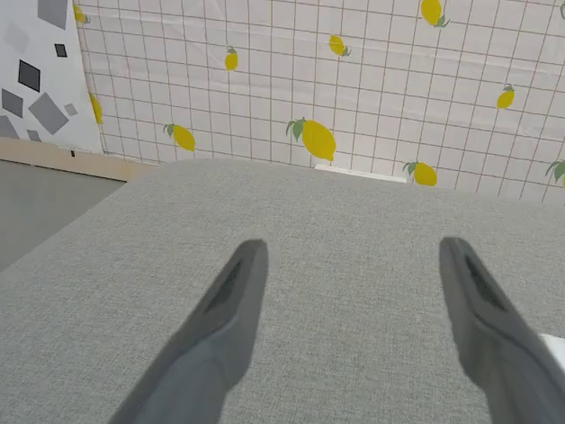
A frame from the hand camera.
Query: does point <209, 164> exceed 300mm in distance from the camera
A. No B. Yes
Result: B.
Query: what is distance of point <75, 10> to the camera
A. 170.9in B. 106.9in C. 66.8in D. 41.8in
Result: D.
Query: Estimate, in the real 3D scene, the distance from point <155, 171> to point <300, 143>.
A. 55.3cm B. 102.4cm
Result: A.
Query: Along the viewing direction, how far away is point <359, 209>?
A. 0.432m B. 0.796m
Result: A.
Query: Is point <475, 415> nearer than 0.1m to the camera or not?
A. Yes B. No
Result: B.
